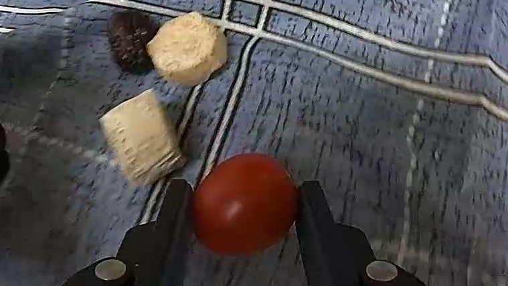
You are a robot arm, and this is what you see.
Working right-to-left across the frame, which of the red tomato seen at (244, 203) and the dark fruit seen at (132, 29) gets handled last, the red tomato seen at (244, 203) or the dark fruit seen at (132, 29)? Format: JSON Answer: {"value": "the dark fruit"}
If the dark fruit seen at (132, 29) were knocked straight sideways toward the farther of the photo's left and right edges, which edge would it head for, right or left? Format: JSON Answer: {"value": "right"}
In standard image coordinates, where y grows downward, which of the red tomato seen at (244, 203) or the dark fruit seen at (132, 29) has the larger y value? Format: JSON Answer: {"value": "the red tomato"}
